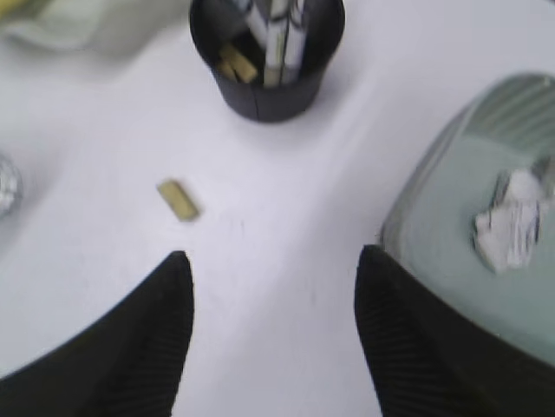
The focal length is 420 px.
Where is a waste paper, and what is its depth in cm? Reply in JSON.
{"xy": [511, 224], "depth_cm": 29.6}
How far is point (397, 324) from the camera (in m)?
0.088
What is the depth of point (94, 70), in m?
0.314
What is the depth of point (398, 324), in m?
0.088
